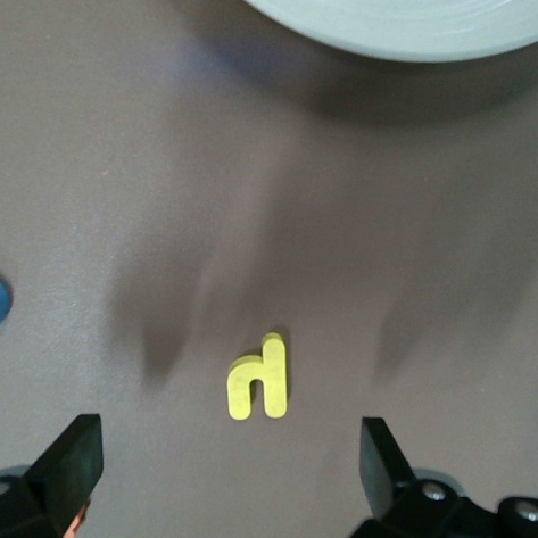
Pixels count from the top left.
Measured sideways from the fingers, the position of the yellow letter is 1.2 centimeters to the right.
The fingertips would draw even with the yellow letter after a forward move of 1.1 centimeters.
On the wrist cam picture, the yellow letter is away from where the fingers aim, vertically, by 1.9 centimeters up.
